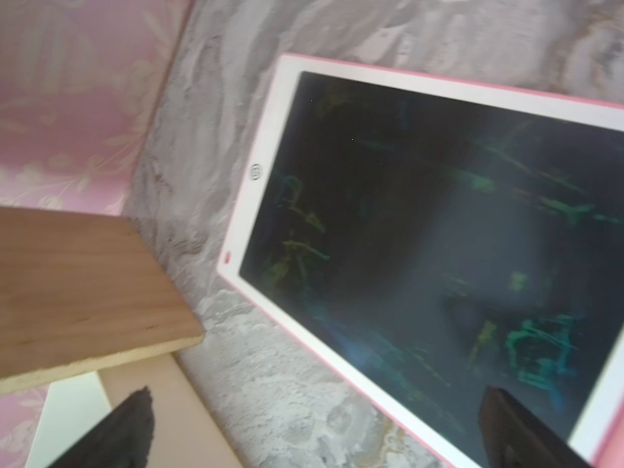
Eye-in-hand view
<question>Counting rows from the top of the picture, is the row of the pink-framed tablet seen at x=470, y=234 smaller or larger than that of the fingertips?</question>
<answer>The row number is smaller for the pink-framed tablet seen at x=470, y=234.</answer>
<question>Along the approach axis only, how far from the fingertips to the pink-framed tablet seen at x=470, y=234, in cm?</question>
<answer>The pink-framed tablet seen at x=470, y=234: 10.4 cm.</answer>
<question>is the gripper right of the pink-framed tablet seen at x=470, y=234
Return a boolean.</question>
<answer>False</answer>
